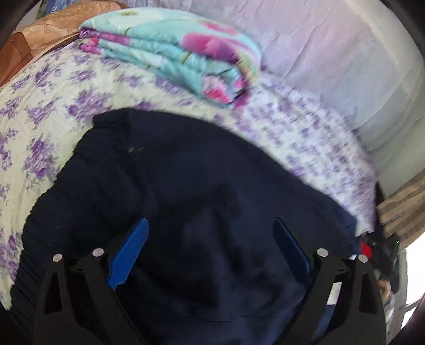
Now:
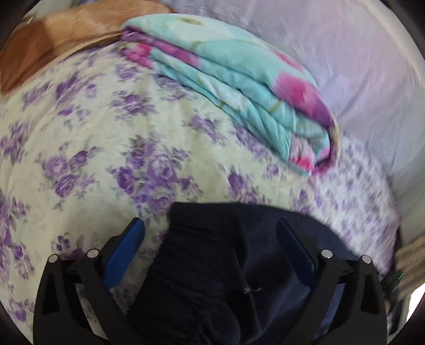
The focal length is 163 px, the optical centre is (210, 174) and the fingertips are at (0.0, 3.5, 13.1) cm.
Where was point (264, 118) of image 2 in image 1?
[178, 68]
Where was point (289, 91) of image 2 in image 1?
[194, 43]
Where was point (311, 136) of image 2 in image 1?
[220, 72]
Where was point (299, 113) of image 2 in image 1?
[209, 58]
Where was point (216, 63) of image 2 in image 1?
[141, 38]
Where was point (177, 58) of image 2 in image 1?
[116, 42]
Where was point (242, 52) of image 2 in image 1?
[160, 27]
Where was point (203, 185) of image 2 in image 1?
[118, 107]
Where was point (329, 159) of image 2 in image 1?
[245, 89]
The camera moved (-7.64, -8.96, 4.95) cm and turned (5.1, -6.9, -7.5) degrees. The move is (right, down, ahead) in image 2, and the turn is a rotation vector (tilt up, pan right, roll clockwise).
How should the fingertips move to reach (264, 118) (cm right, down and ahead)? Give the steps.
Same point in image 1: (178, 68)
Lens distortion: too large to triangulate
Depth ~ 20.3 cm
Right of the camera ~ 7.4 cm
Down from the camera ~ -7.5 cm
Offset = (right, down, depth) - fingertips = (7.4, -7.5, 20.3) - (0.0, 3.5, 13.1) = (7.4, -11.0, 7.2) cm
Between the fingers? no
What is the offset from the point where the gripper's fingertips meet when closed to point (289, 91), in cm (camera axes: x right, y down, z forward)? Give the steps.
Same point in image 1: (194, 43)
Lens distortion: too large to triangulate
Depth ~ 17.8 cm
Right of the camera ~ 10.5 cm
Down from the camera ~ -11.0 cm
Offset = (right, down, depth) - fingertips = (10.5, -11.0, 17.8) - (0.0, 3.5, 13.1) = (10.5, -14.5, 4.7) cm
Between the fingers? no
